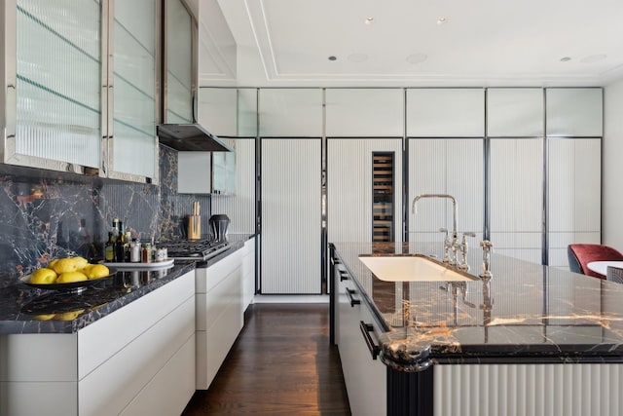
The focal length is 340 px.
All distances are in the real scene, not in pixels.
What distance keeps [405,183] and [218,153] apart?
2327mm

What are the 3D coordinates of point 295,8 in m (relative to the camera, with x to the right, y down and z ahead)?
(-0.13, -1.66, 2.82)

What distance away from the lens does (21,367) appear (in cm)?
101

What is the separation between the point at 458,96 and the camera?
4.38 meters

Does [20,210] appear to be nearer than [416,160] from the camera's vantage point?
Yes

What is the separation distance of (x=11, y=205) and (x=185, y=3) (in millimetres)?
1772

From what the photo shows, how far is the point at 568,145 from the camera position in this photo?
435 centimetres

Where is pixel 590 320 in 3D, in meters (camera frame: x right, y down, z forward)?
(0.70, 0.28, 0.85)

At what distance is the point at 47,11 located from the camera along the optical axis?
124 centimetres

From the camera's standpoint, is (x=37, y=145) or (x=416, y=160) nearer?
(x=37, y=145)

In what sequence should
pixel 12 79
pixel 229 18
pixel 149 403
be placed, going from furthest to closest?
pixel 229 18
pixel 149 403
pixel 12 79

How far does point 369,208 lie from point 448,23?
85.0 inches

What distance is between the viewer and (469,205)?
171 inches

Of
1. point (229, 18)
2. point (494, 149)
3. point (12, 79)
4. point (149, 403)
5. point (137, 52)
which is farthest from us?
point (494, 149)

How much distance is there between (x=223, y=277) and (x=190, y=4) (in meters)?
1.94

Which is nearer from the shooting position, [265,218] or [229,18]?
[229,18]

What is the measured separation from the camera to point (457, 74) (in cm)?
411

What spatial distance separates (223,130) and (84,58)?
177 cm

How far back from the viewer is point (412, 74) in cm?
411

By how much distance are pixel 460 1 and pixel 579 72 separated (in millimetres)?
2416

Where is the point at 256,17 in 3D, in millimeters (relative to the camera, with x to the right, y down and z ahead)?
(-470, -1630, 2898)

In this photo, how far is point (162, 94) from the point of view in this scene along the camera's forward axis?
2164mm

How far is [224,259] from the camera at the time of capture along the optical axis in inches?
95.6
